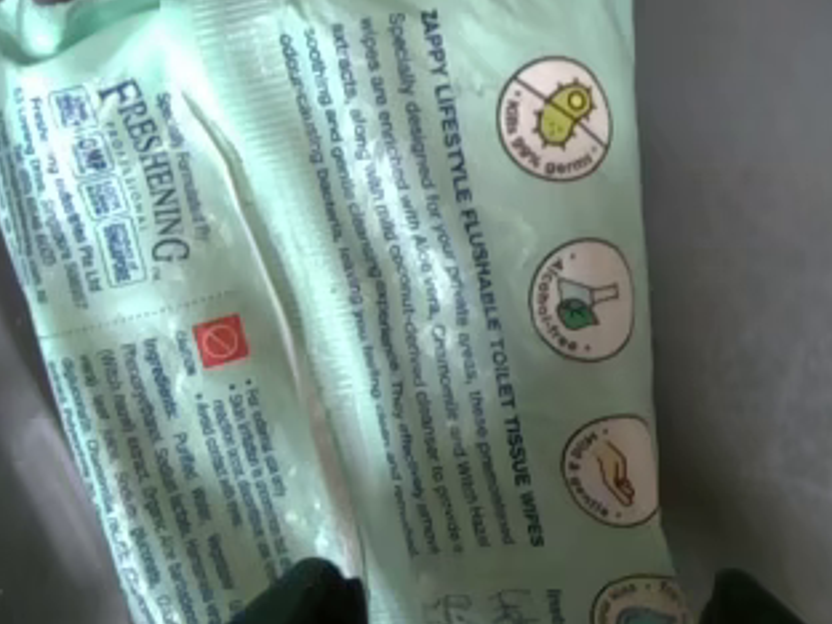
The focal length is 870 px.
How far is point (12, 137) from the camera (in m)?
0.096
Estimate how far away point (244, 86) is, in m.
0.094
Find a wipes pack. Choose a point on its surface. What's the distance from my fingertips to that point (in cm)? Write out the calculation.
Where the fingertips would meet: at (516, 610), depth ~ 9.5 cm
Wipes pack: at (366, 278), depth ~ 9.8 cm
Forward = object depth - fingertip depth = 9.8 - 9.5 = 0.3 cm
Right of the fingertips ~ -1.7 cm
Down from the fingertips ~ -3.6 cm
Straight-line distance = sqrt(forward**2 + right**2 + down**2) = sqrt(0.3**2 + (-1.7)**2 + (-3.6)**2) = 4.0 cm
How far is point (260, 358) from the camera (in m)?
0.100
